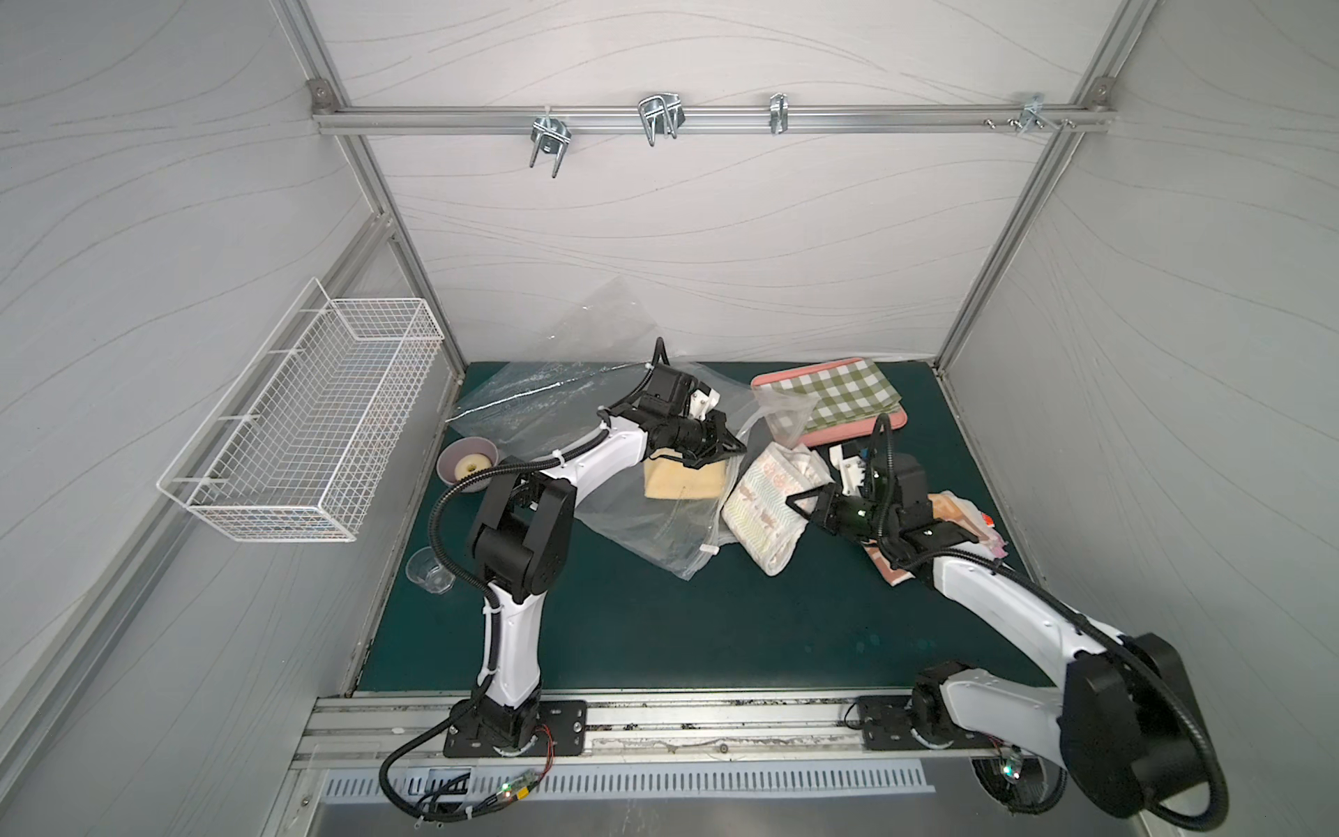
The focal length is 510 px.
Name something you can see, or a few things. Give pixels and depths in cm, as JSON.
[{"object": "clear plastic cup", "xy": [422, 568], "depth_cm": 88.1}]
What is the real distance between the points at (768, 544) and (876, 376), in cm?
56.3
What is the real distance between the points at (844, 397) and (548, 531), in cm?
84.1
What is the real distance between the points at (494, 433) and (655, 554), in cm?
49.1
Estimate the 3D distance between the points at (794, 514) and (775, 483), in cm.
7.3
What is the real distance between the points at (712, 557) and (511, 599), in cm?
35.8
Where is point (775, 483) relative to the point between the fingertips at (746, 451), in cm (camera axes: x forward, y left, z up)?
-2.1, -4.8, -5.2
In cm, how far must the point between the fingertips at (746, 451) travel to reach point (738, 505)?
10.0
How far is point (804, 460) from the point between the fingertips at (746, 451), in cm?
10.1
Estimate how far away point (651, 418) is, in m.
0.726
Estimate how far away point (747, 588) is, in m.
0.901
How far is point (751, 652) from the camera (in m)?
0.818
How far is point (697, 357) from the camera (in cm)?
125.7
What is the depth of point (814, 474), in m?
0.841
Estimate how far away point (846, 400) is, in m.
1.168
